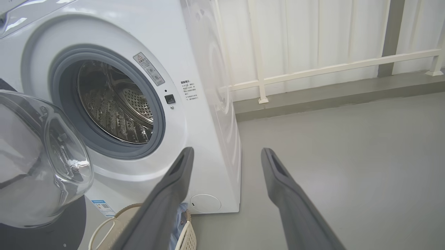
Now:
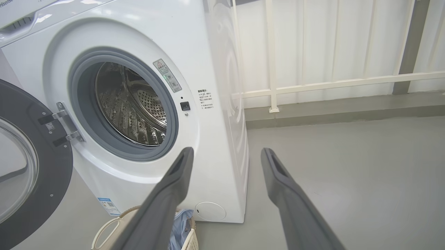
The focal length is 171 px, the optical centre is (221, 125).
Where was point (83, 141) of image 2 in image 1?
[72, 143]
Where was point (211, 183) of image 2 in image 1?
[203, 175]
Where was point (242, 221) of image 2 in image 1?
[237, 210]
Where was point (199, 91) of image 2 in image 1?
[182, 83]
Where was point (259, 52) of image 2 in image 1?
[245, 43]
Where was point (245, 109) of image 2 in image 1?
[234, 102]
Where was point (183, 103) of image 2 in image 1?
[168, 97]
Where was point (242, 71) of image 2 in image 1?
[230, 64]
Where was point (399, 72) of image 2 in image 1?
[383, 54]
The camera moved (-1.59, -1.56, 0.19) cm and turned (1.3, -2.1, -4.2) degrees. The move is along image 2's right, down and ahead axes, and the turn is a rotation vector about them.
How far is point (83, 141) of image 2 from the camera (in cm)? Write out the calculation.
Match in image 1: (72, 143)
Lens distortion: small
Without the rotation = (72, 143) rotated by (-1.3, 2.1, 4.2) degrees = (81, 136)
Disparity in y = 136 - 141 = -5 px, too small to triangulate
Depth ≈ 54.3 cm
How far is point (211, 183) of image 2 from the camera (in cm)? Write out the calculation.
Match in image 1: (203, 175)
Lens distortion: small
Without the rotation = (203, 175) rotated by (-1.3, 2.1, 4.2) degrees = (205, 178)
Disparity in x = 205 - 211 = -6 px, too small to triangulate
Depth ≈ 50.3 cm
